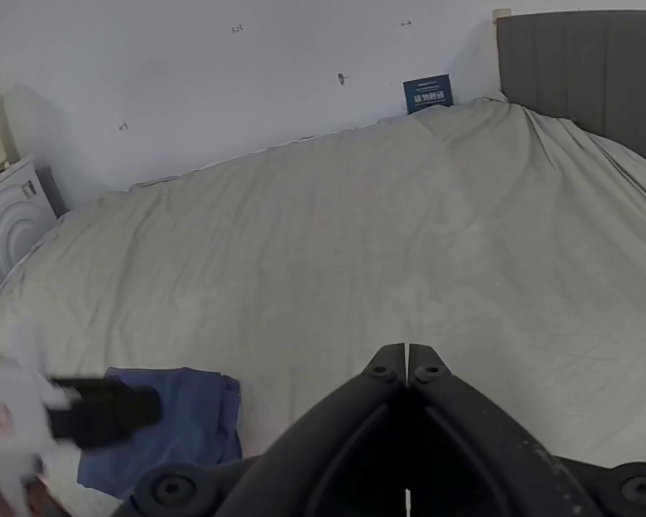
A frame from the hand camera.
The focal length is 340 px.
The distance between the lens and pixel (587, 197) is 403 mm.
The depth gap between pixel (475, 183) and the farther pixel (304, 39) is 488 mm.
Measured from the camera, pixel (308, 88) is 1134 mm away.
